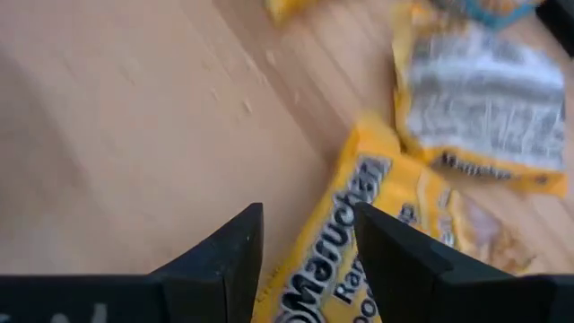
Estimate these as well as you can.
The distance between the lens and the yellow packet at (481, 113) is 176 mm.
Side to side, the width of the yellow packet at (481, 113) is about 111 mm.
